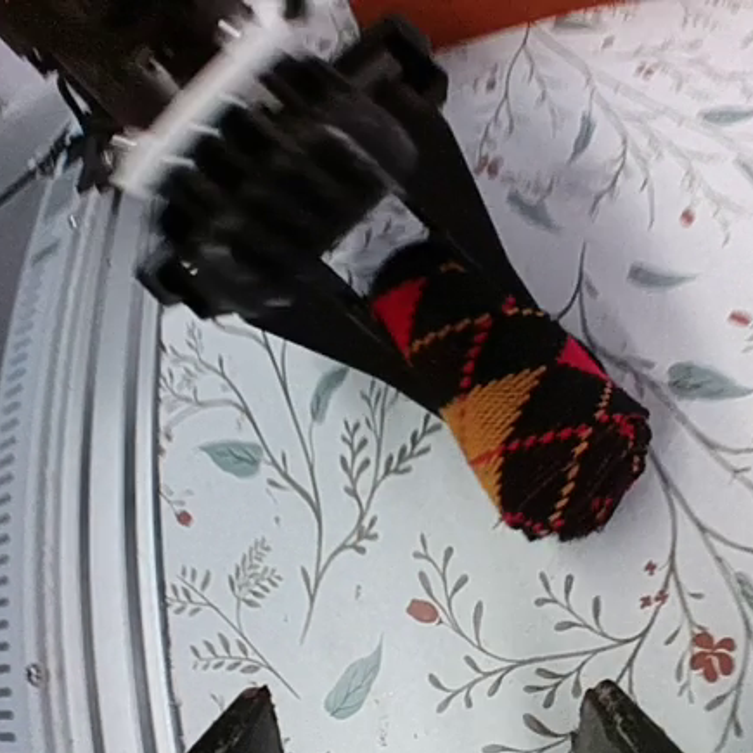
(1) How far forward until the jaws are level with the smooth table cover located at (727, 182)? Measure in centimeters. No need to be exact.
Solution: Around 17 centimeters
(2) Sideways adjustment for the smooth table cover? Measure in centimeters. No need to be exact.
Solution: 13 centimeters to the right
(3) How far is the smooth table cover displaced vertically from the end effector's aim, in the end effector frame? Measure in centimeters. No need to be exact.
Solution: 8 centimeters up
